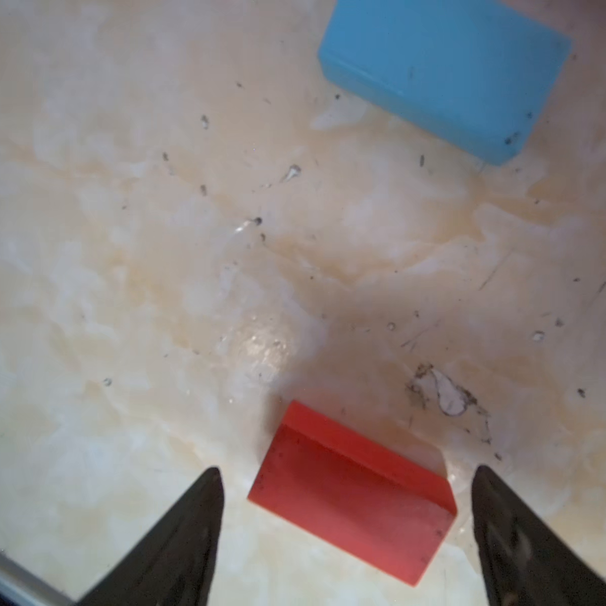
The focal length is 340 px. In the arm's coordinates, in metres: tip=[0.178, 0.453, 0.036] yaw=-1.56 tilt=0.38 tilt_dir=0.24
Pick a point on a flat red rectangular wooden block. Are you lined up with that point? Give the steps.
Flat red rectangular wooden block: at (348, 499)
Spot straight below the gripper: (345, 473)
Error right in the image: about 0.000 m
Error up in the image: about -0.009 m
Image right, in the arm's axes = (cos(yaw), sin(yaw)) = (cos(-1.56), sin(-1.56)) = (0.011, -1.000)
Image up, in the arm's axes = (-sin(yaw), cos(yaw)) = (1.000, 0.011)
Move = error right * image right + error up * image up = 0.000 * (0.011, -1.000) + (-0.009) * (1.000, 0.011) = (-0.009, 0.000) m
Goal = tip + move = (0.178, 0.453) + (-0.009, 0.000) = (0.169, 0.453) m
Distance to move = sqrt((-0.009)^2 + 0.000^2) = 0.009 m
Lined up (within 0.02 m)? 0.009 < 0.02, so yes
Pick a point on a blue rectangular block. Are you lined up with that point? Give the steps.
Blue rectangular block: at (442, 73)
Spot straight below the gripper: (345, 473)
Error right in the image: about 0.023 m
Error up in the image: about 0.104 m
Image right, in the arm's axes = (cos(yaw), sin(yaw)) = (cos(-1.56), sin(-1.56)) = (0.011, -1.000)
Image up, in the arm's axes = (-sin(yaw), cos(yaw)) = (1.000, 0.011)
Move = error right * image right + error up * image up = 0.023 * (0.011, -1.000) + 0.104 * (1.000, 0.011) = (0.104, -0.022) m
Goal = tip + move = (0.178, 0.453) + (0.104, -0.022) = (0.282, 0.431) m
Distance to move = sqrt(0.104^2 + (-0.022)^2) = 0.106 m
Lined up (within 0.02 m)? 0.106 >= 0.02, so no
